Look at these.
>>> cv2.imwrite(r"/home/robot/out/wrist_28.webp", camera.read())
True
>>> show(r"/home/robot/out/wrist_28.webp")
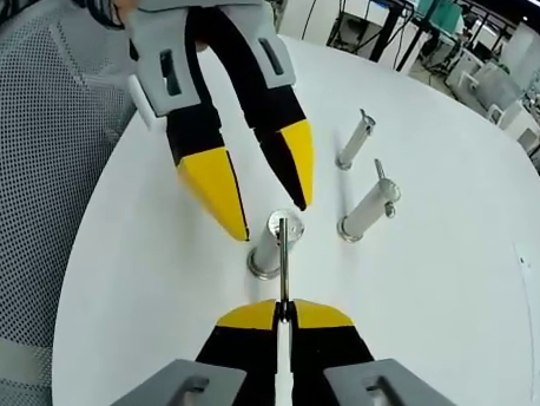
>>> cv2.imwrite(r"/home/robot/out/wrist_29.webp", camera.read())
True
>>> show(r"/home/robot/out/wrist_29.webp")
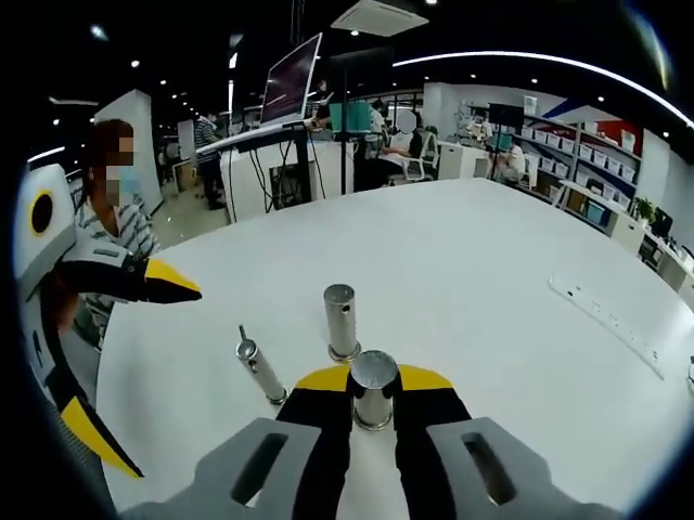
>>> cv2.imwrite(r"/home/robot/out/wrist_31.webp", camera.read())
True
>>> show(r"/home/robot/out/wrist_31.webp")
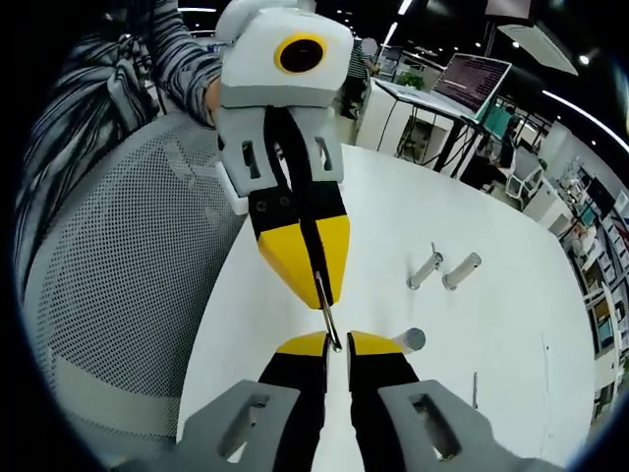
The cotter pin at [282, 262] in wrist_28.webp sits 0.127 m from the camera.
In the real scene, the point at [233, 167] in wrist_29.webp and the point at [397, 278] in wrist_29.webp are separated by 1.920 m, point to point.
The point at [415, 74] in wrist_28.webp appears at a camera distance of 2.161 m.
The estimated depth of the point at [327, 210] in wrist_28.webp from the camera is 0.219 m.
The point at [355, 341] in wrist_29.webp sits 0.166 m from the camera.
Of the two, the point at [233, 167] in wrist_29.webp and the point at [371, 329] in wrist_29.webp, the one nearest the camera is the point at [371, 329] in wrist_29.webp.
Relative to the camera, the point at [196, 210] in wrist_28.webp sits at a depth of 0.192 m.
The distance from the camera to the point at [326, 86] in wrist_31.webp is 0.103 m.
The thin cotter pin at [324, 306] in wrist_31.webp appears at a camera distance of 0.108 m.
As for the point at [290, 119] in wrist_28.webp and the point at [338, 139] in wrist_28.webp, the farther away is the point at [338, 139] in wrist_28.webp.
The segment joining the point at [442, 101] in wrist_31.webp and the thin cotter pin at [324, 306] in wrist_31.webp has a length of 0.727 m.
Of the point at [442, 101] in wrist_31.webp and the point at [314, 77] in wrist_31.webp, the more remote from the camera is the point at [442, 101] in wrist_31.webp.
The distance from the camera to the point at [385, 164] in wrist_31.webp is 0.441 m.
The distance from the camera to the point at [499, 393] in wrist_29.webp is 0.135 m.
